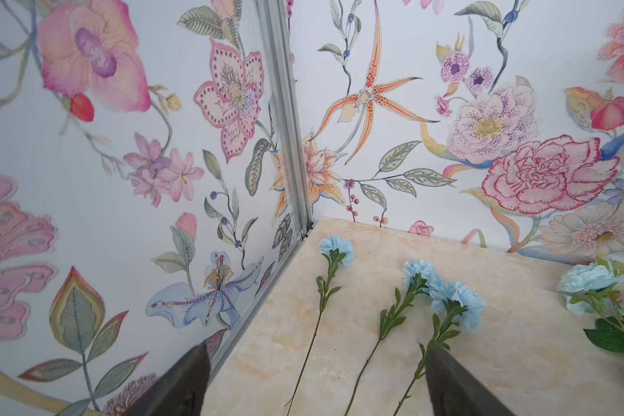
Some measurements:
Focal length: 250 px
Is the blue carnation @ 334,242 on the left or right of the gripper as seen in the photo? right
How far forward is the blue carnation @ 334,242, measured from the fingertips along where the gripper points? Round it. 35 centimetres
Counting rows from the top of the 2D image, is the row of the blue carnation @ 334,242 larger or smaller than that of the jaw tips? smaller
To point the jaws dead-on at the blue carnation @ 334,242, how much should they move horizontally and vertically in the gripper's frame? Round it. right: 3 centimetres / down: 16 centimetres
